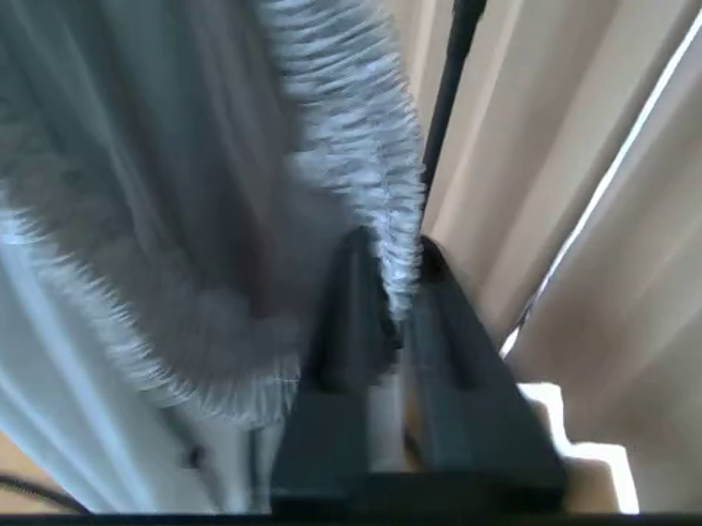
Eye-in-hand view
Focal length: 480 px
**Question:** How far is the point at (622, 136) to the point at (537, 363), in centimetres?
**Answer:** Best guess: 51.2 centimetres.

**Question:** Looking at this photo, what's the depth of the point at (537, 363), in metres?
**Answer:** The camera is 0.954 metres from the point at (537, 363).

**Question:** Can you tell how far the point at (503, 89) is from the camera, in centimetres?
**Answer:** Close to 68.1 centimetres.

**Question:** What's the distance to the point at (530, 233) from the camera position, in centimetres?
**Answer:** It's roughly 79.8 centimetres from the lens.

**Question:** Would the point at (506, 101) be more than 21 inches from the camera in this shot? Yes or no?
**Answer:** Yes

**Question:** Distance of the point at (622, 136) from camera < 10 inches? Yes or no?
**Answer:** No

